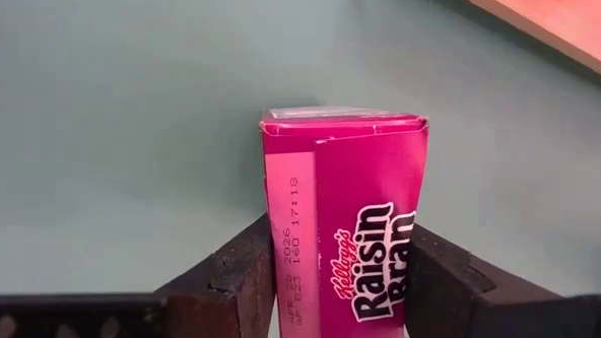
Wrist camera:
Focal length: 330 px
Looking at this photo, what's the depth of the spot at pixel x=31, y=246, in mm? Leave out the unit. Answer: 160
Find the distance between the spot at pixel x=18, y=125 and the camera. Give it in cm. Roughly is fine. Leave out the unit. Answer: 15
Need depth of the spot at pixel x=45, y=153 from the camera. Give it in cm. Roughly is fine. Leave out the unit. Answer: 15
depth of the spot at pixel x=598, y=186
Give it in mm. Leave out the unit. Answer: 323
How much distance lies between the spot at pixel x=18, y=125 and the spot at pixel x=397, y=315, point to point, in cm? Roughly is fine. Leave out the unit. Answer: 18
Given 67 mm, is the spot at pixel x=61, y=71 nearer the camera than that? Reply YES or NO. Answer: NO
